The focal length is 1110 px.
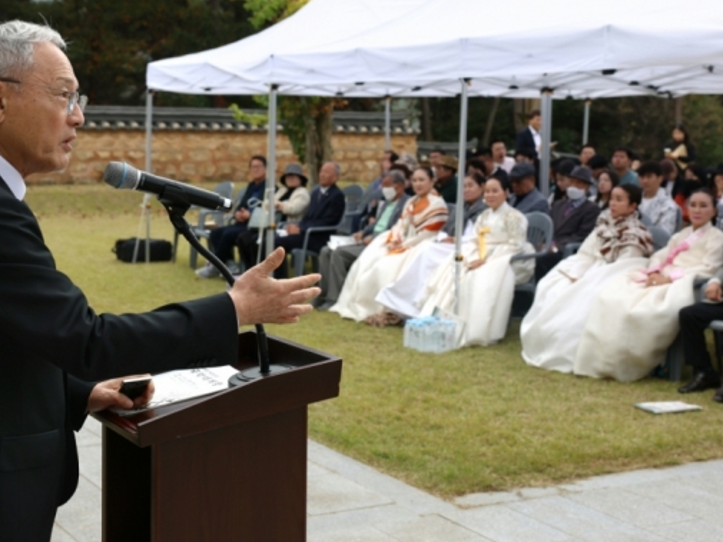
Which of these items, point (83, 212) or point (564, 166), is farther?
point (83, 212)

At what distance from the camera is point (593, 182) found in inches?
444

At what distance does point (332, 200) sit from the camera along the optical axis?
11.8 m

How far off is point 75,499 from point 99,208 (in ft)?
56.7

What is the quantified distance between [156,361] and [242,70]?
905 centimetres

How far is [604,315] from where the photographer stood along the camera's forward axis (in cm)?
765

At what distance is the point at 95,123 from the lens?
989 inches

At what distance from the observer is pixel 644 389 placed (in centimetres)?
727

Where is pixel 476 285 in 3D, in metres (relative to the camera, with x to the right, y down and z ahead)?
(0.92, 0.12, 8.93)

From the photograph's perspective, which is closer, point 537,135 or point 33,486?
point 33,486

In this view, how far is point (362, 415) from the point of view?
6.31 metres

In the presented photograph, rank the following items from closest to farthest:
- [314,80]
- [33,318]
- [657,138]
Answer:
1. [33,318]
2. [314,80]
3. [657,138]

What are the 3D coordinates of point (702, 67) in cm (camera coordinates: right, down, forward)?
(333, -199, 1089)

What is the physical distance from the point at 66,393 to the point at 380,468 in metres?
3.14

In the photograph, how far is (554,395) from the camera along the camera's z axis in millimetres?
7042

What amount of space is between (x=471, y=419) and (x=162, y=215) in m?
15.1

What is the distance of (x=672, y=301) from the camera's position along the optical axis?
7459mm

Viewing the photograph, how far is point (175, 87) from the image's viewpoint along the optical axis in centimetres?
1229

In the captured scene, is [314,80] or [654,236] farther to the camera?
[314,80]

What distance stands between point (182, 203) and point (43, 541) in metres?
0.74

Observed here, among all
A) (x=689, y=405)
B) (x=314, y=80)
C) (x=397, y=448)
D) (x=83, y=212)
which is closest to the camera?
(x=397, y=448)

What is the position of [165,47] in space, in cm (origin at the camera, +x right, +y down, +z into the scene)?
(-560, -638, 3142)

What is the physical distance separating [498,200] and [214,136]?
17.5 m
